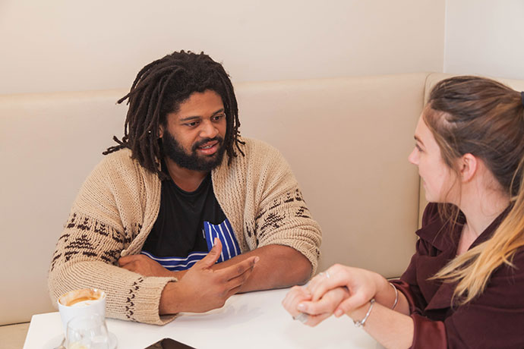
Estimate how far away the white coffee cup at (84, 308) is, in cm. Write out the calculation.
Edge pixels: (59, 315), (105, 297)
Physical span ≈ 8.5 cm
Span in the image = √((105 − 59)² + (315 − 297)²) = 49 px
Focal length ≈ 600 px
Depth = focal length × physical span / span in the image = 600 × 8.5 / 49 = 104.1 cm
